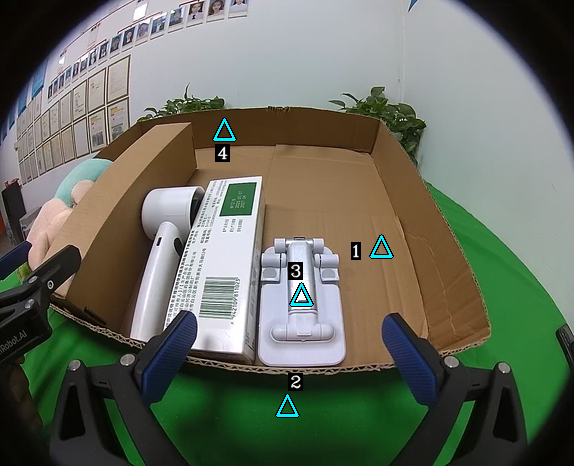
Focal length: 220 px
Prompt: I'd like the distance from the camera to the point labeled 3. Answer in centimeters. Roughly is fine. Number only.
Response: 15

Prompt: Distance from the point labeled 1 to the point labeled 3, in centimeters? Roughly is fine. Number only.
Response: 11

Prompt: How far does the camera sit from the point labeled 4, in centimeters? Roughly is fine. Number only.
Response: 31

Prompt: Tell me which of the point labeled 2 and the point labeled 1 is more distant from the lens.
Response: point labeled 1

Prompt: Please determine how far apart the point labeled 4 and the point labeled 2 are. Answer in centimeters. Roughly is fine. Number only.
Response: 37

